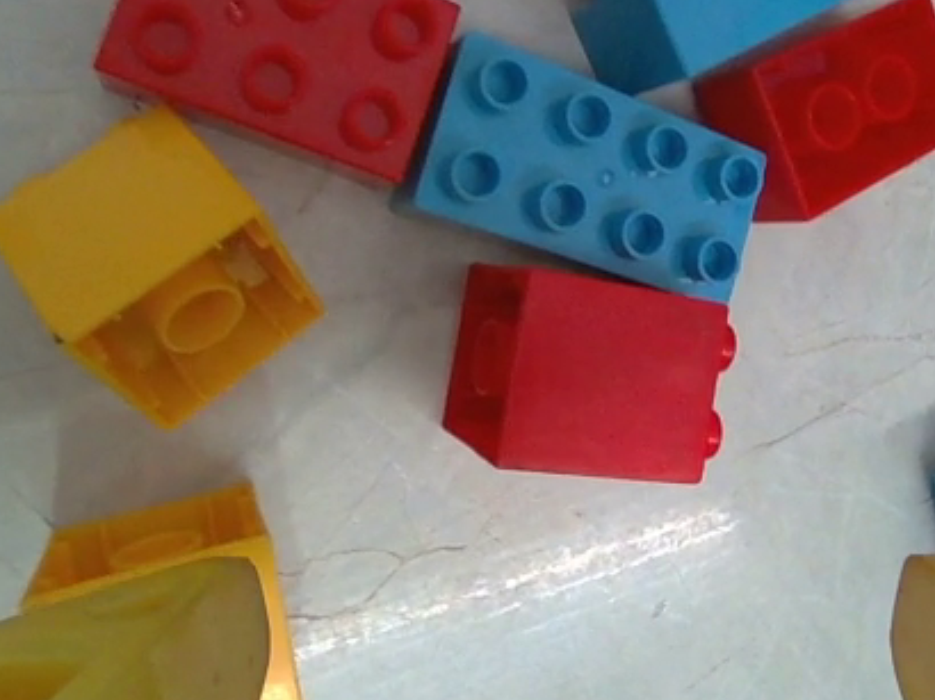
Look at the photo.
### Measure the width of the yellow brick at (144, 254) from the image. [m]
0.031 m

### What distance is the small blue brick at (546, 160) from the camera at (m)?
0.155 m

### From this photo, how wide is the small blue brick at (546, 160) (m)?
0.030 m

### Let me know the depth of the yellow brick at (144, 254). [m]
0.122 m

